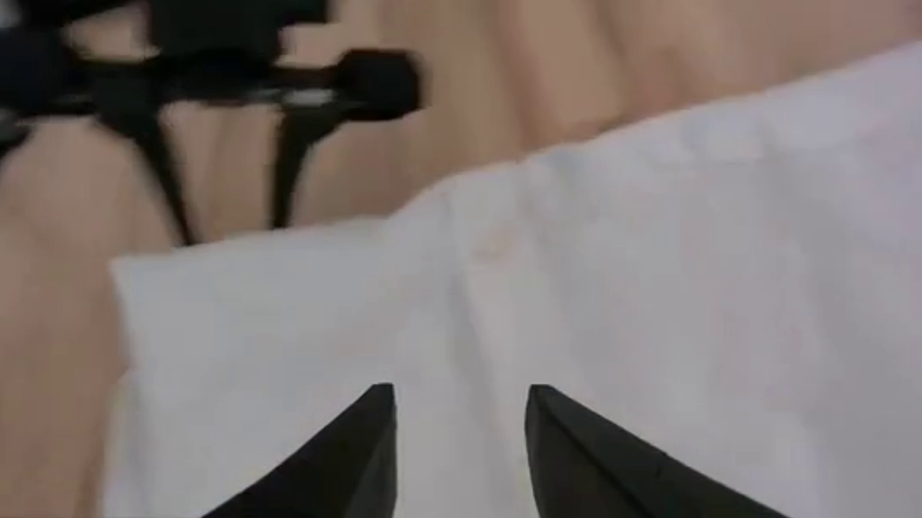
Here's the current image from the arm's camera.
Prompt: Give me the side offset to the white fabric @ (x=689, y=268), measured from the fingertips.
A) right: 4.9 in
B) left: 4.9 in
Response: A

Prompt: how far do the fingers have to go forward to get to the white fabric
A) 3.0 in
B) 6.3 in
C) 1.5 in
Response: B

